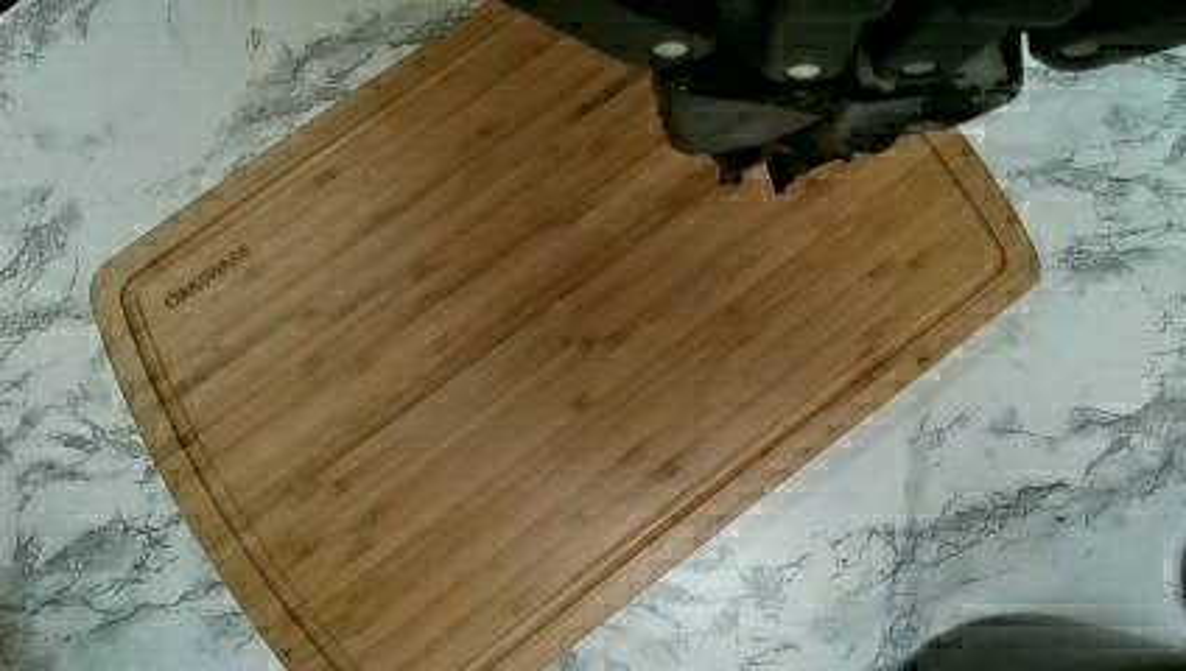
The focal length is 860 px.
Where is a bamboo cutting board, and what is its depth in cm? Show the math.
Pixel: (560, 378)
Endpoints: (393, 67), (711, 531)
Size in pixels = sqrt((711 - 393)**2 + (531 - 67)**2) = 563 px
Actual size ~ 29.2 cm
Depth = focal length * actual size / size in pixels = 860 * 29.2 / 563 = 44.6 cm
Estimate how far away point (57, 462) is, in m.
0.438
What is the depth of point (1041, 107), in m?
0.462
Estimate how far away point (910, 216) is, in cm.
43.4
